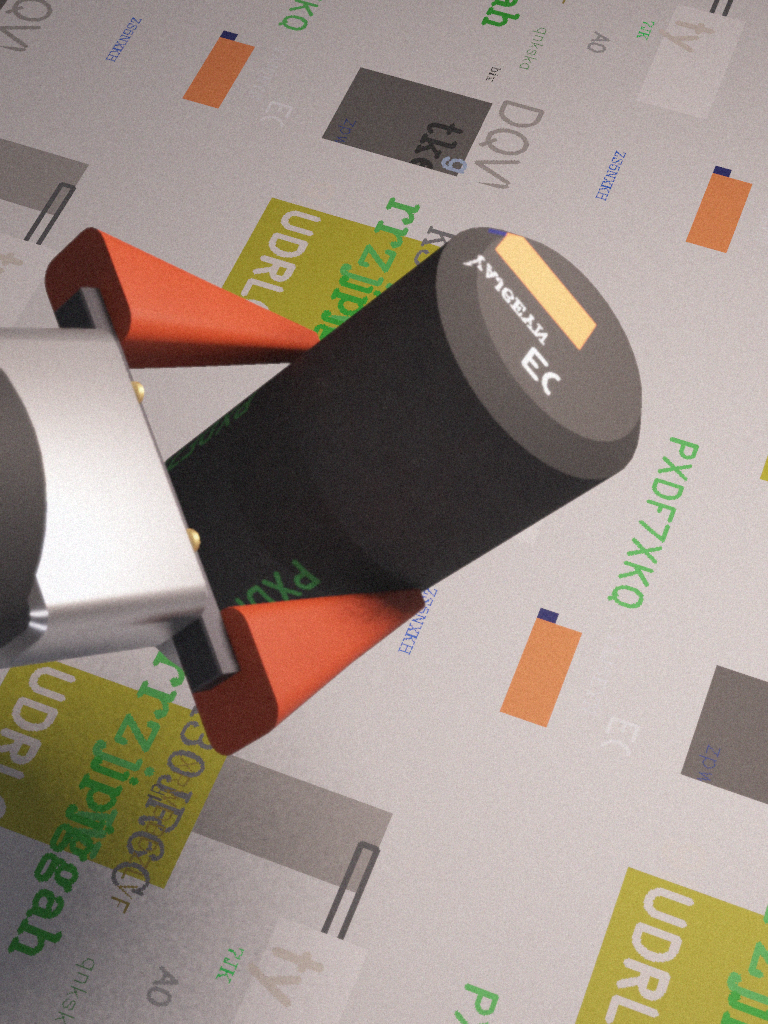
In this image, the depth of the jar near (416, 431) is roughly 384 mm.
Of the two, the spot at pixel (122, 294) and the spot at pixel (27, 605), the farther is the spot at pixel (122, 294).
The depth of the spot at pixel (63, 151) is 708 mm.
The segment joining the jar near (416, 431) and the spot at pixel (258, 333) has a length of 55 mm.
